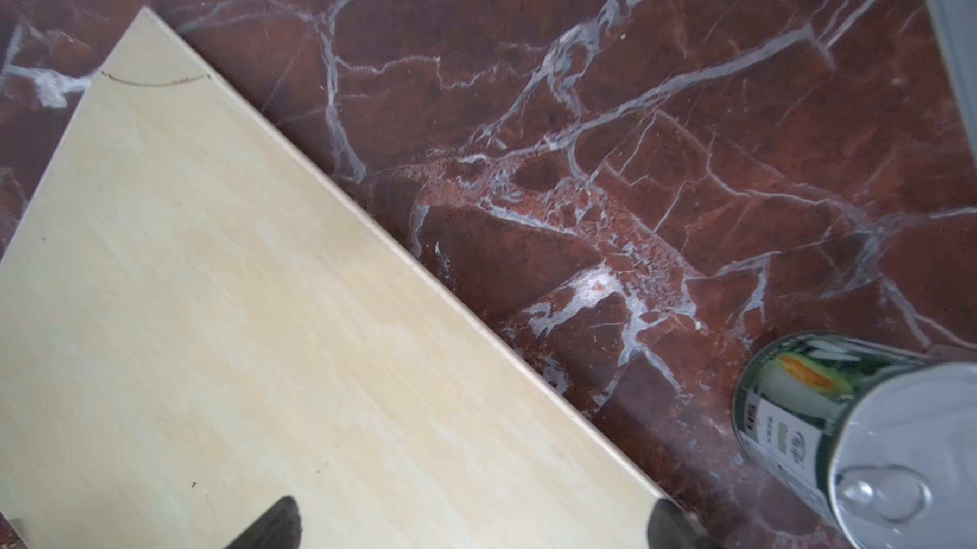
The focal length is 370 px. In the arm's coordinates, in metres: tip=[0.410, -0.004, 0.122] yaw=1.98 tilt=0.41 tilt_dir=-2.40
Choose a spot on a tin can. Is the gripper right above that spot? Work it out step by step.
Tin can: at (875, 426)
Spot straight below the gripper: (500, 390)
Error right in the image: about 0.134 m
Error up in the image: about 0.010 m, ignoring height (the point only appears below the landing spot because of the viewpoint)
Image right, in the arm's axes = (cos(yaw), sin(yaw)) = (cos(1.98), sin(1.98)) = (-0.398, 0.917)
Image up, in the arm's axes = (-sin(yaw), cos(yaw)) = (-0.917, -0.398)
Move = error right * image right + error up * image up = 0.134 * (-0.398, 0.917) + 0.010 * (-0.917, -0.398) = (-0.063, 0.119) m
Target = tip + move = (0.410, -0.004) + (-0.063, 0.119) = (0.347, 0.115) m
Distance to move = sqrt((-0.063)^2 + 0.119^2) = 0.135 m
Lined up (within 0.02 m)? 0.135 >= 0.02, so no
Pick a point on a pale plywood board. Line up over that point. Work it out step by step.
Pale plywood board: at (209, 333)
Spot straight below the gripper: (500, 390)
Error right in the image: about -0.180 m
Error up in the image: about 0.022 m
Image right, in the arm's axes = (cos(yaw), sin(yaw)) = (cos(1.98), sin(1.98)) = (-0.398, 0.917)
Image up, in the arm's axes = (-sin(yaw), cos(yaw)) = (-0.917, -0.398)
Move = error right * image right + error up * image up = -0.180 * (-0.398, 0.917) + 0.022 * (-0.917, -0.398) = (0.051, -0.174) m
Target = tip + move = (0.410, -0.004) + (0.051, -0.174) = (0.461, -0.178) m
Distance to move = sqrt(0.051^2 + (-0.174)^2) = 0.181 m
Lined up before the move (within 0.02 m)? 0.181 >= 0.02, so no
